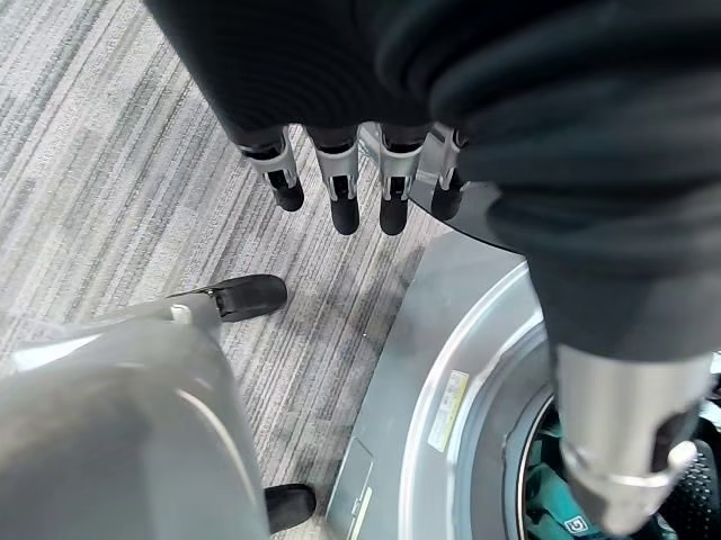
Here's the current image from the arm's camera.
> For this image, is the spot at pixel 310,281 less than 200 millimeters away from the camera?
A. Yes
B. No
B
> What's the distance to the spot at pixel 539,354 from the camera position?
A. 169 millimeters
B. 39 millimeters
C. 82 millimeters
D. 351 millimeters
D
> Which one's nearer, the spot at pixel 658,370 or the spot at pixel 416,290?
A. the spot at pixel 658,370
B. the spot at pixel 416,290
A
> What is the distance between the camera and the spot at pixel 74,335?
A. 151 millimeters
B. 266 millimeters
B
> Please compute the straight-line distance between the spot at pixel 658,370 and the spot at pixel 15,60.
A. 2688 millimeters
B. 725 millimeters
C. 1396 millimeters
B
